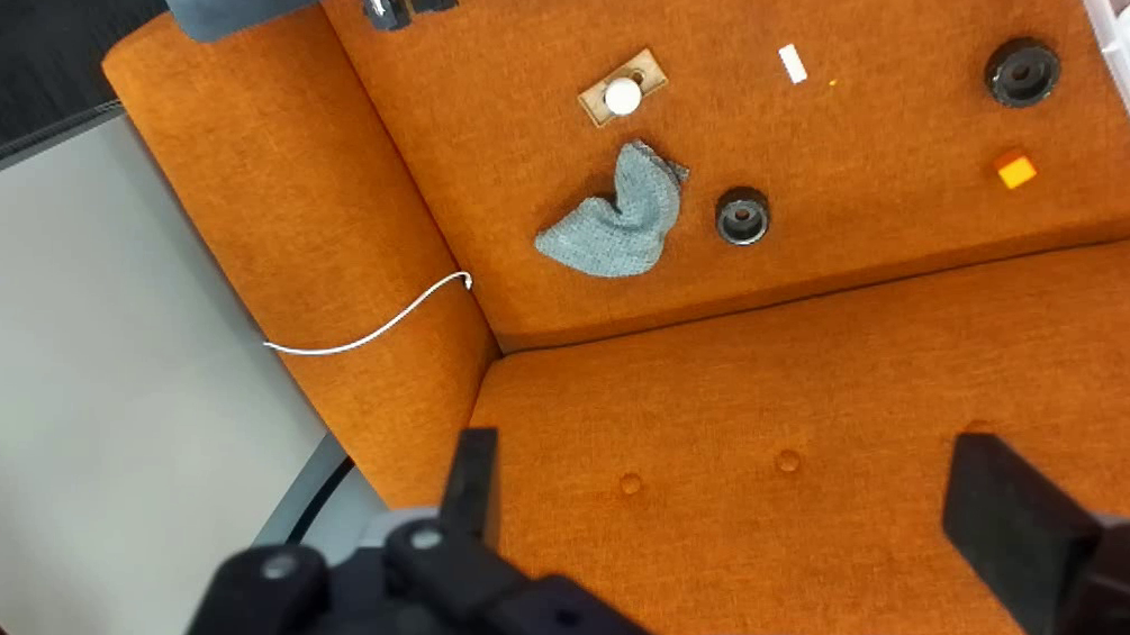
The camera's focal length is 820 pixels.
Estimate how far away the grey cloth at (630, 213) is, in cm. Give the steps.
Real span ≈ 16.6 cm
Edges: (577, 269), (678, 165)
Span in pixels = √((678 - 577)² + (269 - 165)²) = 145 px
Distance from the camera = focal length × real span / span in pixels = 820 × 16.6 / 145 = 93.9 cm
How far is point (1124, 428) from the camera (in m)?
0.75
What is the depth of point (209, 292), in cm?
102.7
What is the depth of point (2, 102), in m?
1.80
